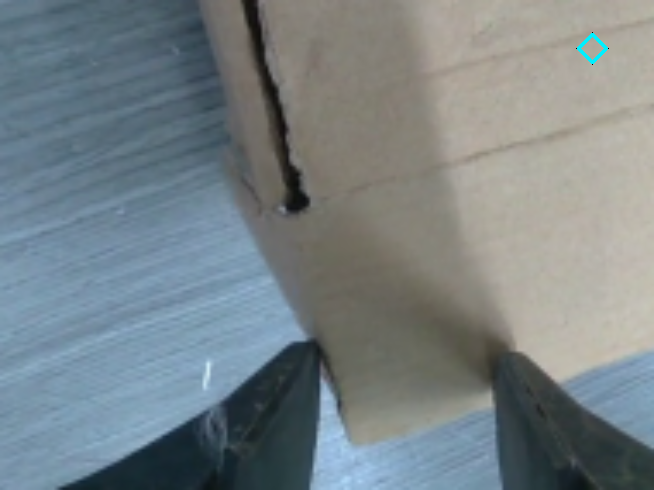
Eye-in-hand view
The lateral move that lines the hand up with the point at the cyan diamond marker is 3.5 centimeters right.
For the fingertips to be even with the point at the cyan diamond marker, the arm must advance 2.9 centimeters.
